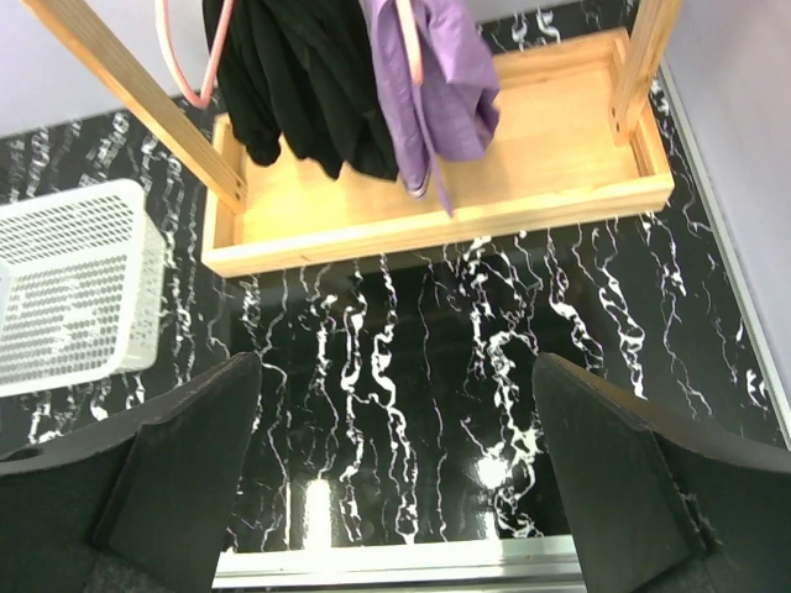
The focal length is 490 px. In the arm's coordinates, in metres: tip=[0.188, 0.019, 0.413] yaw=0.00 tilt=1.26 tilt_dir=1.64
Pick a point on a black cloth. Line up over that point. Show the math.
Black cloth: at (309, 43)
Spot straight below the gripper: (481, 455)
Offset right in the picture ≈ -0.100 m
Offset up in the picture ≈ 0.303 m
Picture right, in the arm's axes = (cos(yaw), sin(yaw)) = (cos(0.00), sin(0.00)) = (1.000, 0.000)
Picture up, in the arm's axes = (-sin(yaw), cos(yaw)) = (0.000, 1.000)
Move = offset right × picture right + offset up × picture up = -0.100 × (1.000, 0.000) + 0.303 × (0.000, 1.000) = (-0.100, 0.303) m
Goal = tip + move = (0.188, 0.019) + (-0.100, 0.303) = (0.088, 0.322) m
Distance to move = √((-0.100)² + 0.303²) = 0.319 m
Lined up before the move (within 0.02 m)? 0.319 ≥ 0.02, so no
